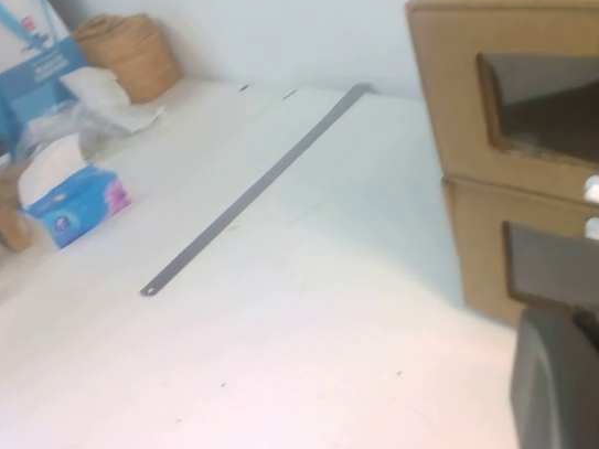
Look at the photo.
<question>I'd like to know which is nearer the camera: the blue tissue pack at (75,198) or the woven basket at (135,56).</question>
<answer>the blue tissue pack</answer>
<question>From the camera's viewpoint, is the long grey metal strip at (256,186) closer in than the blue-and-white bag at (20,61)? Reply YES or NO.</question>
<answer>YES</answer>
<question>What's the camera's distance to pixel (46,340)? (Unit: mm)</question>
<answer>about 793 millimetres</answer>
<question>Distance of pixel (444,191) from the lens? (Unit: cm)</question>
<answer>about 55.1 centimetres</answer>
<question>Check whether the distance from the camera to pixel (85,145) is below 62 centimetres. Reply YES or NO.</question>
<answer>NO</answer>
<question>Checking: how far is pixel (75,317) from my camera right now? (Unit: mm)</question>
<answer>about 817 millimetres</answer>
